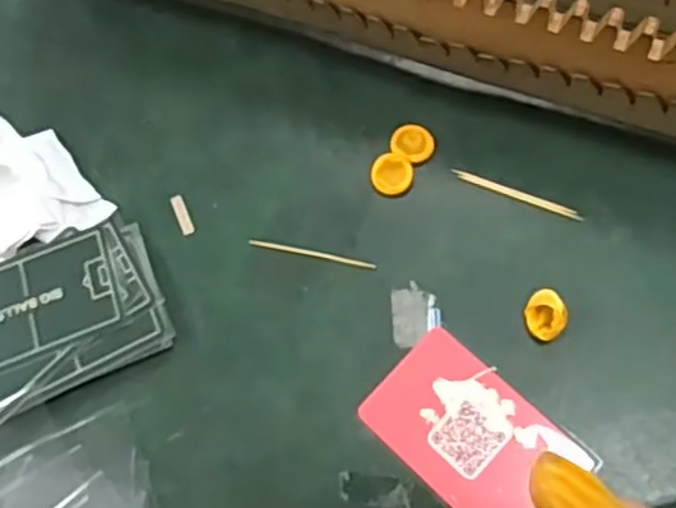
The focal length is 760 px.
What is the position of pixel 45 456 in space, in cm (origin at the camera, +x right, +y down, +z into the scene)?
(-12.8, 8.9, 34.5)

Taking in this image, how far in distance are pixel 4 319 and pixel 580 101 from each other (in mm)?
283

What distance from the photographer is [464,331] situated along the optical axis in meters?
0.340

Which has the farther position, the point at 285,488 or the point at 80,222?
the point at 80,222

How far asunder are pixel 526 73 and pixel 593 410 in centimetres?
15.1

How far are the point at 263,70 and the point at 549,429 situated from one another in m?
0.229

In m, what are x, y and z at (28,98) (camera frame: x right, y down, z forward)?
(-0.164, -0.083, 0.413)

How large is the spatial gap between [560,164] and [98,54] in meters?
0.257

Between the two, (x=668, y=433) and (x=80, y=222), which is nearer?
(x=668, y=433)

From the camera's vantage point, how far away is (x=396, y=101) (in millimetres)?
383

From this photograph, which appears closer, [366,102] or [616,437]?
[616,437]

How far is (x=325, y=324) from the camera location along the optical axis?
0.351 m

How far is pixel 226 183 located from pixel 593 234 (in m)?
0.179

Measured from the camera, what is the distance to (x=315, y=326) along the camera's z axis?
1.152ft

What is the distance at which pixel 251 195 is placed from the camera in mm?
377

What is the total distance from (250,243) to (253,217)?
13 millimetres

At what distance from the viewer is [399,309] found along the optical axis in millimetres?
347

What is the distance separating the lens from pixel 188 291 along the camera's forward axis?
364 mm

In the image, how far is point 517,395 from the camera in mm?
325

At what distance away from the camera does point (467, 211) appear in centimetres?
35.9

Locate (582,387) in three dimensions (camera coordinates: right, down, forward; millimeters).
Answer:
(106, 57, 326)
